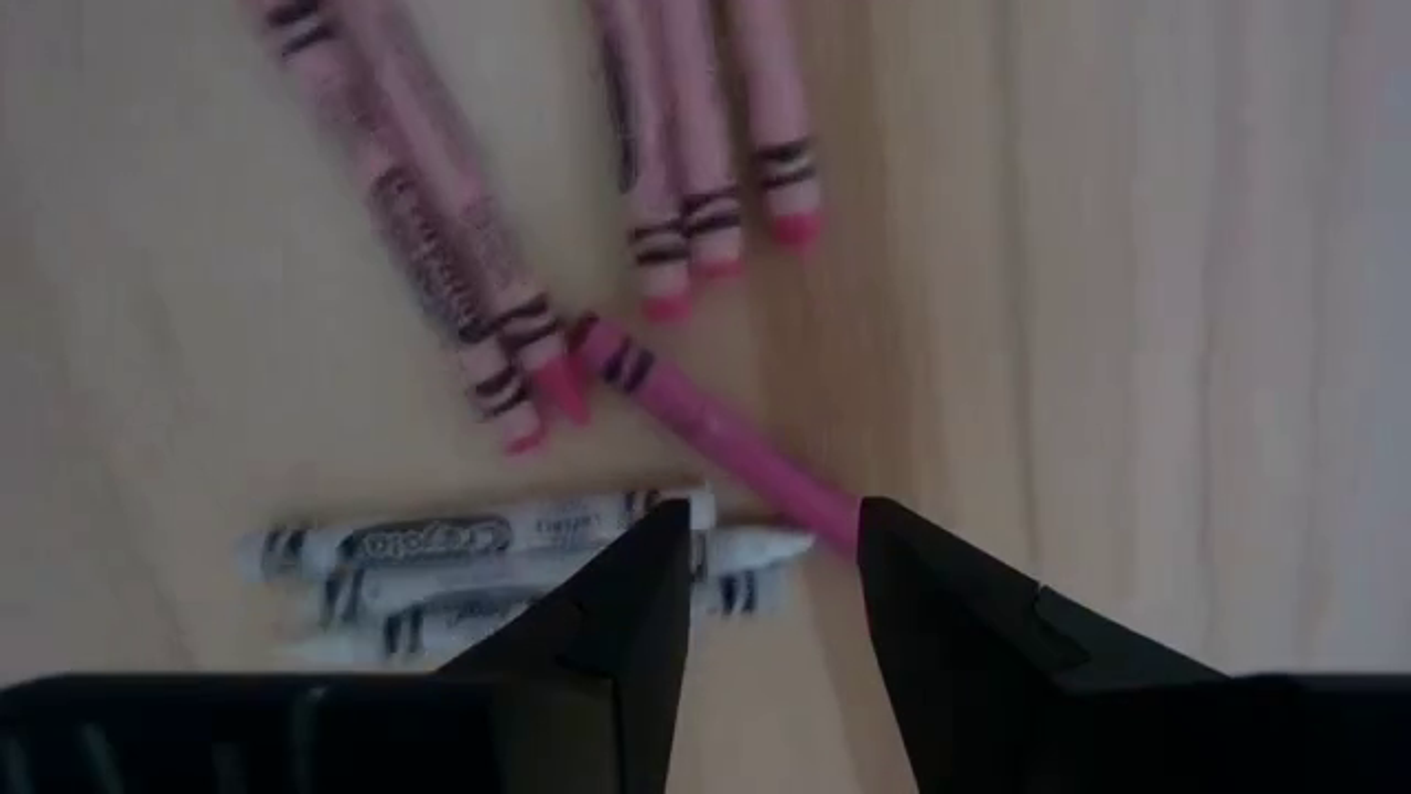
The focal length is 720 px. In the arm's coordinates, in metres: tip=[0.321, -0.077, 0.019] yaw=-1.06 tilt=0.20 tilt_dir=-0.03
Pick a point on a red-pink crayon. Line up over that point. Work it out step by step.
Red-pink crayon: at (708, 426)
Spot straight below the gripper: (761, 484)
Gap right in the image ≈ -0.010 m
Gap up in the image ≈ 0.011 m
Image right, in the arm's axes = (cos(yaw), sin(yaw)) = (cos(-1.06), sin(-1.06)) = (0.489, -0.872)
Image up, in the arm's axes = (-sin(yaw), cos(yaw)) = (0.872, 0.489)
Move = gap right × image right + gap up × image up = -0.010 × (0.489, -0.872) + 0.011 × (0.872, 0.489) = (0.005, 0.014) m
New position = tip + move = (0.321, -0.077) + (0.005, 0.014) = (0.326, -0.063) m
Length of the move = √(0.005² + 0.014²) = 0.015 m
Lined up before moving (within 0.02 m)? 0.015 < 0.02, so yes
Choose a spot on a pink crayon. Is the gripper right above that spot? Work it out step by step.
Pink crayon: at (790, 186)
Spot straight below the gripper: (761, 484)
Gap right in the image ≈ 0.004 m
Gap up in the image ≈ 0.052 m
Image right, in the arm's axes = (cos(yaw), sin(yaw)) = (cos(-1.06), sin(-1.06)) = (0.489, -0.872)
Image up, in the arm's axes = (-sin(yaw), cos(yaw)) = (0.872, 0.489)
Move = gap right × image right + gap up × image up = 0.004 × (0.489, -0.872) + 0.052 × (0.872, 0.489) = (0.047, 0.022) m
New position = tip + move = (0.321, -0.077) + (0.047, 0.022) = (0.368, -0.055) m
Length of the move = √(0.047² + 0.022²) = 0.052 m
Lined up (within 0.02 m)? 0.052 ≥ 0.02, so no
